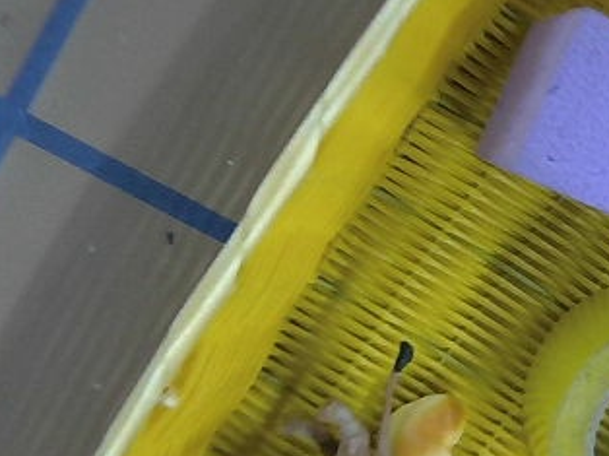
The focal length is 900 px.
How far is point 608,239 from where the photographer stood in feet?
1.141

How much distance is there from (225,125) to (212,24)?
0.122ft

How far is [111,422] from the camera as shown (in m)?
0.367

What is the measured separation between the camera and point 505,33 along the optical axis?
334mm

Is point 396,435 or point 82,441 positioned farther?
point 82,441

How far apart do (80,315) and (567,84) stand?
8.03 inches

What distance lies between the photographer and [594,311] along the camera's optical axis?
0.329m

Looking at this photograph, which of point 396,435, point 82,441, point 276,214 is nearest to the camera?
point 276,214

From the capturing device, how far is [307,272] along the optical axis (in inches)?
13.14

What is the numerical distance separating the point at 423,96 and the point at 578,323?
0.103 meters

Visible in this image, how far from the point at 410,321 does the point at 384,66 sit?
0.130 m

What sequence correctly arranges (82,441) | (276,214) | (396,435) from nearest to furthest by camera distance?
(276,214) < (396,435) < (82,441)

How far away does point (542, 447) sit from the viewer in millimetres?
308

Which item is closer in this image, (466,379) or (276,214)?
(276,214)

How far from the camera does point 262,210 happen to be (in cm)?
24.4

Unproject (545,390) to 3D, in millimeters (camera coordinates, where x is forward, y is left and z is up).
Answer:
(319, -87, -59)

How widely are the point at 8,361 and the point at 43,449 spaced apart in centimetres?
3.7

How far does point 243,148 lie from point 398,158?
0.193ft

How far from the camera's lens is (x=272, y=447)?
0.365 m

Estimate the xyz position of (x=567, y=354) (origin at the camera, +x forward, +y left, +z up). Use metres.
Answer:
(0.317, -0.094, -0.046)

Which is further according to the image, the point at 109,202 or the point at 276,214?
the point at 109,202

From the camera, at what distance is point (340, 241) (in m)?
0.349

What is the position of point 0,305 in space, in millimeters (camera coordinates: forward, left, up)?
(360, 114, -29)
